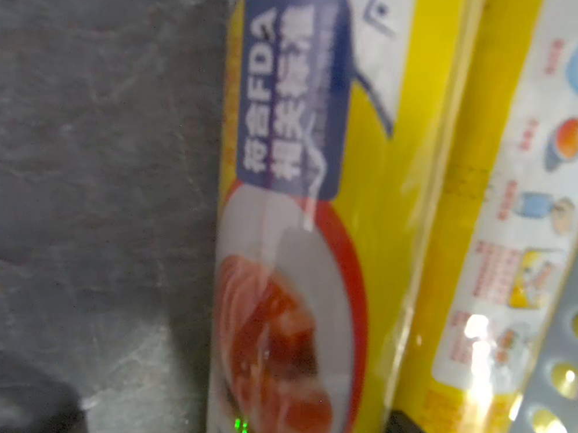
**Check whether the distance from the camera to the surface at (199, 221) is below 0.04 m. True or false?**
False.

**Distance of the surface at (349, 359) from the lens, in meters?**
0.067

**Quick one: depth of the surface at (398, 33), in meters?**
0.053

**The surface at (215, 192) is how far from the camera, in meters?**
0.089

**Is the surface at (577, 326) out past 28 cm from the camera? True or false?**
False.

